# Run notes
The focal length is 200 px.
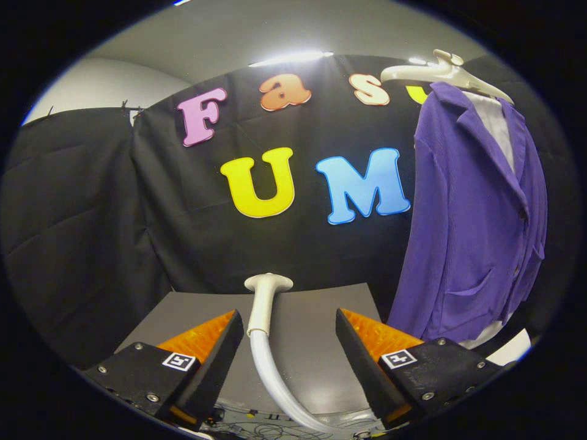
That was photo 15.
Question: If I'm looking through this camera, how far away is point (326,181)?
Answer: 31.7 inches.

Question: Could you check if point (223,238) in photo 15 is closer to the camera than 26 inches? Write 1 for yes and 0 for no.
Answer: 0

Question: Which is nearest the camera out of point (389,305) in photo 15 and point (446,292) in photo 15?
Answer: Point (446,292) in photo 15.

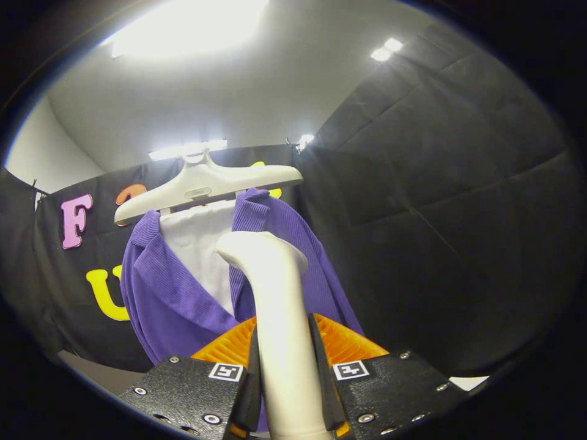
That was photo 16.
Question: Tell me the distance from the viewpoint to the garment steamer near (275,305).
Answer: 4.4 inches.

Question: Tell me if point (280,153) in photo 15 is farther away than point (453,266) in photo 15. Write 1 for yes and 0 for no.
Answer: 1

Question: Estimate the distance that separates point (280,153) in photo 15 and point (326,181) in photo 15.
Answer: 9.3 inches.

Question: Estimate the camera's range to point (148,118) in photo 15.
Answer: 28.2 inches.

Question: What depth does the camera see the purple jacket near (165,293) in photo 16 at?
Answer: 8.6 inches.

